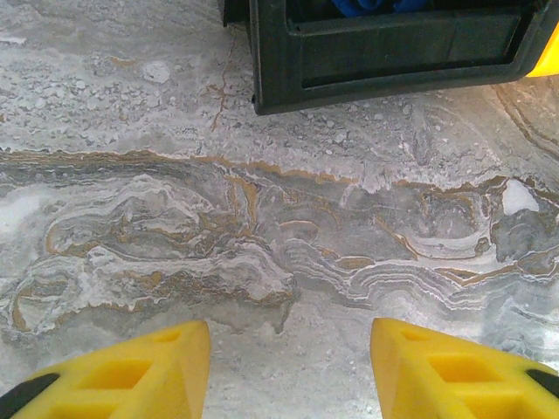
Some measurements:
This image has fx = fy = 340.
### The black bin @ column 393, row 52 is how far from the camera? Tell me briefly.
Estimated at 12.2 centimeters.

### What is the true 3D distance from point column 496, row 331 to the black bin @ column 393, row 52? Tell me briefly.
About 13.0 centimeters.

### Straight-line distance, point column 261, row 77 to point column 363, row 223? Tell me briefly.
Estimated: 7.6 centimeters.

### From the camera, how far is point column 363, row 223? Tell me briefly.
15.0 centimeters.

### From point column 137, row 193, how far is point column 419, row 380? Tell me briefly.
roughly 11.4 centimeters

